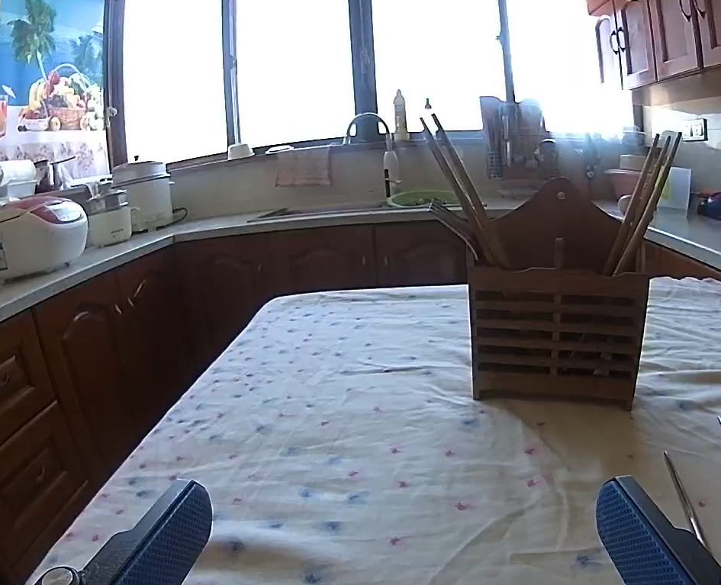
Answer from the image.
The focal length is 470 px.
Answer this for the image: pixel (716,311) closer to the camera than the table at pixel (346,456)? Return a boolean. false
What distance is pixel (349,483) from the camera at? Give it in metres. 0.292 m
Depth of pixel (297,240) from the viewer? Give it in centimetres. 152.7 cm
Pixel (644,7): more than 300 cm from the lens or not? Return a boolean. false
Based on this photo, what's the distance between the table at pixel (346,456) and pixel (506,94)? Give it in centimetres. 208.6 cm
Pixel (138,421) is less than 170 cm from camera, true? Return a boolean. true
